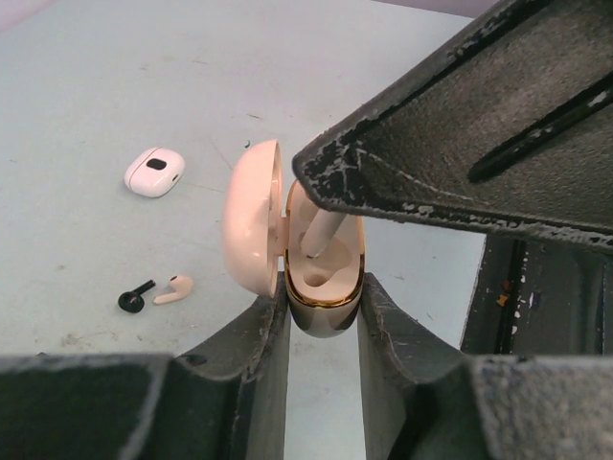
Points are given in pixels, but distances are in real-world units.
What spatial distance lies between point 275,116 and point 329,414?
31.8 centimetres

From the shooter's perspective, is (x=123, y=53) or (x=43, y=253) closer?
(x=43, y=253)

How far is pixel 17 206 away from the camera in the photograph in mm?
402

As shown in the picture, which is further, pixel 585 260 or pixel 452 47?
pixel 585 260

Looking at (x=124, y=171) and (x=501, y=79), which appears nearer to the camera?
(x=501, y=79)

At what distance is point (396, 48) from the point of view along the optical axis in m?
0.538

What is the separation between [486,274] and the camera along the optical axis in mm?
328

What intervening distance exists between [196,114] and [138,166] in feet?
0.371

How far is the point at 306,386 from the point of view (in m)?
0.282

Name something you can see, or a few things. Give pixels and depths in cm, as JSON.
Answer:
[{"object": "black earbud", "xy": [132, 300], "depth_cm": 32.4}, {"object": "loose beige earbud", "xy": [175, 286], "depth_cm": 32.5}, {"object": "hinged lid", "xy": [250, 218], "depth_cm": 10.5}, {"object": "white rounded closed case", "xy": [154, 172], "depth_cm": 38.7}]

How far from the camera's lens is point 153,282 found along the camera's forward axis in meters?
0.341

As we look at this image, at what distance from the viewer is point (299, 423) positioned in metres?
0.268

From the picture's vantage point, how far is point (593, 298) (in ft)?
0.984

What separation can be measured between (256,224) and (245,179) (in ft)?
0.052

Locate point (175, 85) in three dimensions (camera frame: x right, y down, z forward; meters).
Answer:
(-0.158, -0.175, 0.512)

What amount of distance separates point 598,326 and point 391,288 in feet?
0.505

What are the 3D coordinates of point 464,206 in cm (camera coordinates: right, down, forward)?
(3.2, -0.5, 8.1)

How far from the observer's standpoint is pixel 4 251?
37.0cm
